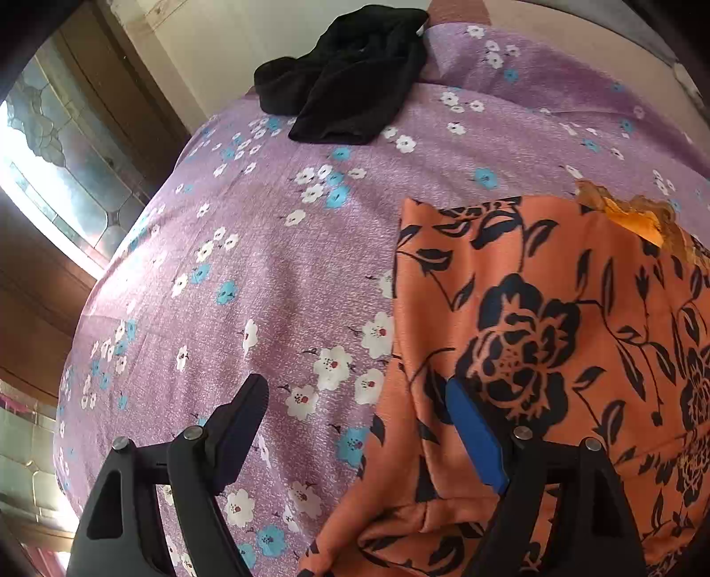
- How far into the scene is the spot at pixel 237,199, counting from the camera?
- 11.5 inches
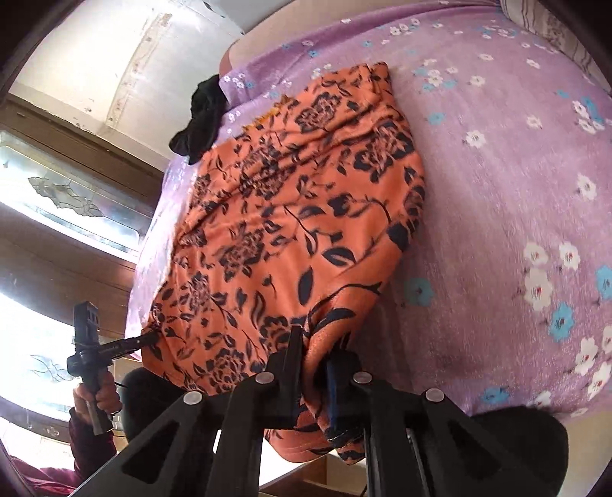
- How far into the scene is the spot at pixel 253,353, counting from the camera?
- 8.6 inches
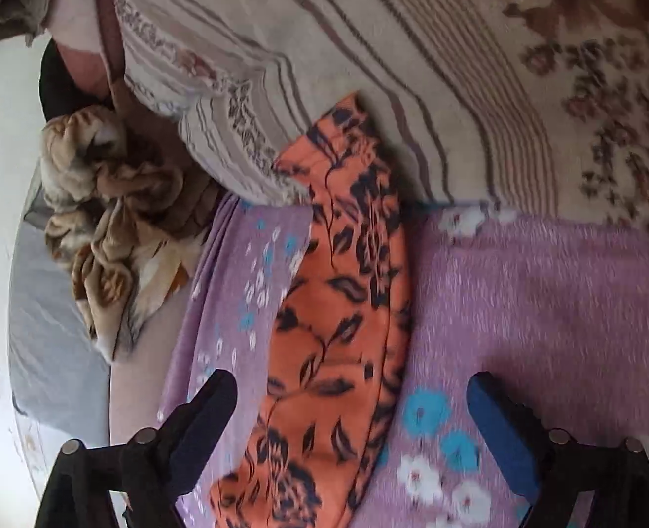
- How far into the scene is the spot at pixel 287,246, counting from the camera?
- 9.2 inches
